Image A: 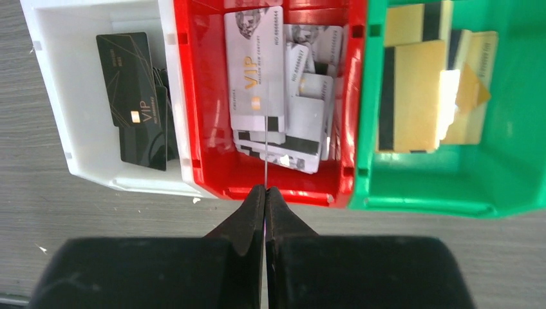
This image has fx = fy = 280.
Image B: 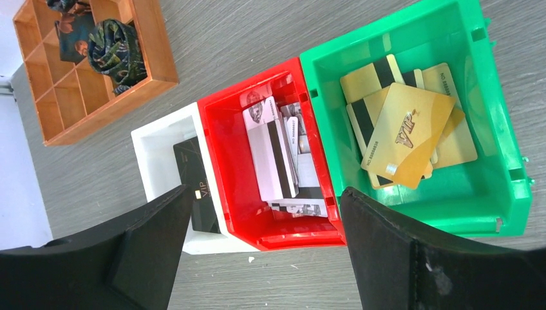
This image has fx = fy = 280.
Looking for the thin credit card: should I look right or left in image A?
left
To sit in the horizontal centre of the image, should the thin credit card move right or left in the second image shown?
left
